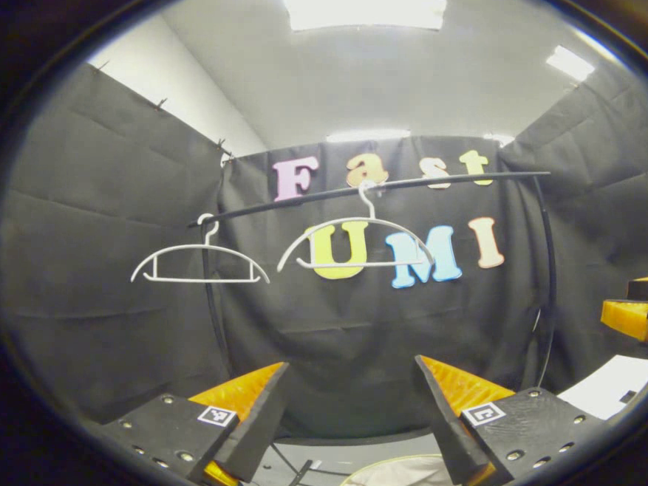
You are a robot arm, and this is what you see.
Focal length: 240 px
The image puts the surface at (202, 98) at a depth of 161 centimeters.
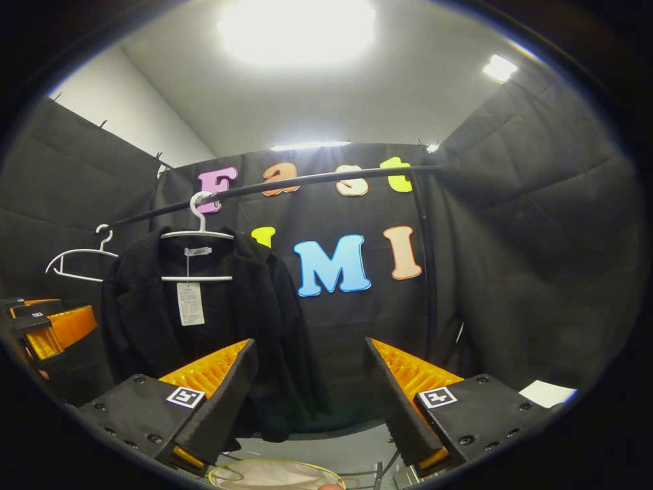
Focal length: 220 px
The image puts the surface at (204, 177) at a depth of 110 centimeters.
